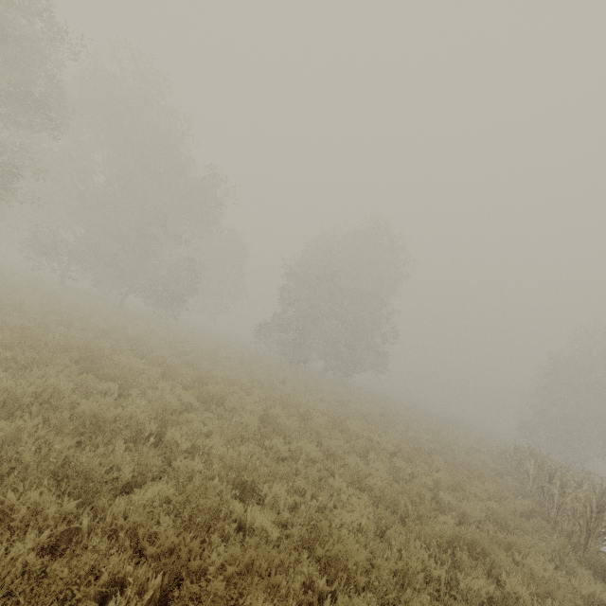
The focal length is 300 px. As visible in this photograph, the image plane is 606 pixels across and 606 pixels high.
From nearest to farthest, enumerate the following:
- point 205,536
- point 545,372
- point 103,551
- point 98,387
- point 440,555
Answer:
1. point 103,551
2. point 205,536
3. point 440,555
4. point 98,387
5. point 545,372

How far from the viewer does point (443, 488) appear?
8.30 meters

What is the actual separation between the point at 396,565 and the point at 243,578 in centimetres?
232

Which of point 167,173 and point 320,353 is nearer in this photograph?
point 167,173

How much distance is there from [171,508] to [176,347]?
41.9 feet

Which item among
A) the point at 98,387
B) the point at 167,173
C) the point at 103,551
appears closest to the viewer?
the point at 103,551

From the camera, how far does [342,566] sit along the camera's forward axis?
3.84 meters

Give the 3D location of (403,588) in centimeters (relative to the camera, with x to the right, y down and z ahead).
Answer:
(140, 396, 420)

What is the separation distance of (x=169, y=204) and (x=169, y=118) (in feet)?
22.5

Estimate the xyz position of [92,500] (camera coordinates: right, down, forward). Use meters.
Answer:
(-2.52, 2.36, 3.62)

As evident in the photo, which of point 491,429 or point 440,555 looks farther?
point 491,429

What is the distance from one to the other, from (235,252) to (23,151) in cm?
2499

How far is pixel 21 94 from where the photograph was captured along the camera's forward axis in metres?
12.4

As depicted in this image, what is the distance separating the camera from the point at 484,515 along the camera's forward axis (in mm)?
7668

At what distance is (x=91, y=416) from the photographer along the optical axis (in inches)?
200

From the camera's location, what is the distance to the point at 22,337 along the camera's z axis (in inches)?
315

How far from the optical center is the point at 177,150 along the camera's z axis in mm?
24125

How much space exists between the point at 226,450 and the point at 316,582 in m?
2.77

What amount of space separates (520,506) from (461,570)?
20.5ft

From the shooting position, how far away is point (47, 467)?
3.79 m
